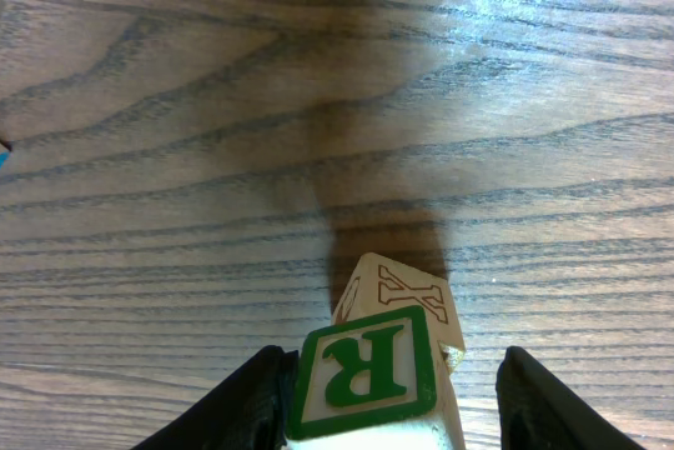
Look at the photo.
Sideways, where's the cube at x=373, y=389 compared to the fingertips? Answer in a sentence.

I'd say 0.1 cm left.

